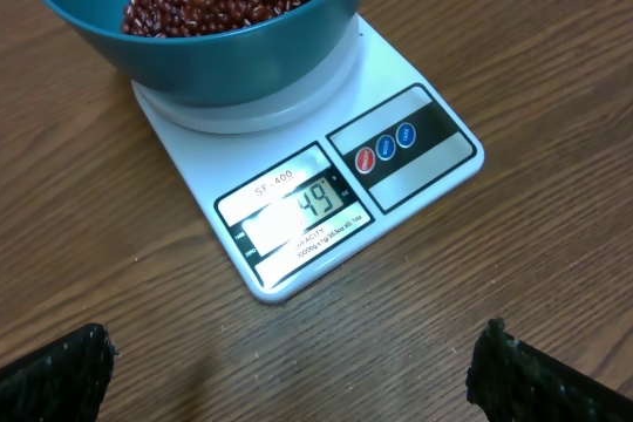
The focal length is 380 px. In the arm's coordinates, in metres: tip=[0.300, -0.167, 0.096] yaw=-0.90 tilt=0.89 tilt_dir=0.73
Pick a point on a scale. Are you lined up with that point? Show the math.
Scale: pixel (308, 186)
Spot straight below the gripper: (309, 367)
Offset right in the picture ≈ 0.000 m
Offset up in the picture ≈ 0.089 m
Picture right, in the arm's axes = (cos(yaw), sin(yaw)) = (cos(-0.90), sin(-0.90)) = (0.622, -0.783)
Picture up, in the arm's axes = (-sin(yaw), cos(yaw)) = (0.783, 0.622)
Move = offset right * picture right + offset up * picture up = 0.000 * (0.622, -0.783) + 0.089 * (0.783, 0.622) = (0.070, 0.055) m
Target = tip + move = (0.300, -0.167) + (0.070, 0.055) = (0.370, -0.112) m
Distance to move = sqrt(0.070^2 + 0.055^2) = 0.089 m
Lined up (within 0.02 m)? 0.089 >= 0.02, so no
